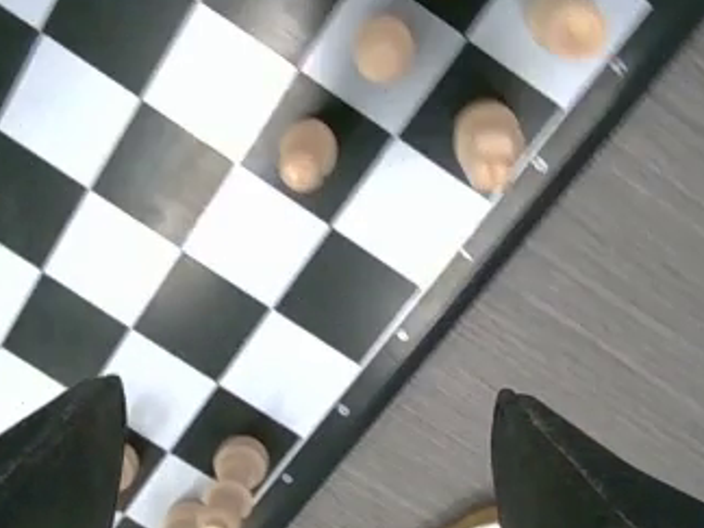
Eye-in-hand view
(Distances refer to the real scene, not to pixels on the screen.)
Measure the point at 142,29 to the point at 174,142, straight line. 3.2 cm
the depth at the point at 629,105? 25.1 cm
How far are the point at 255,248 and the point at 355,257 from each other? 2.9 cm
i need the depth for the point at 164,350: 28.9 cm
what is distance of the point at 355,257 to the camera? 27.2 cm
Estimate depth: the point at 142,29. 25.4 cm
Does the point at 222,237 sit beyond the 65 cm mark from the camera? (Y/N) N
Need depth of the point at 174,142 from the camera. 26.4 cm
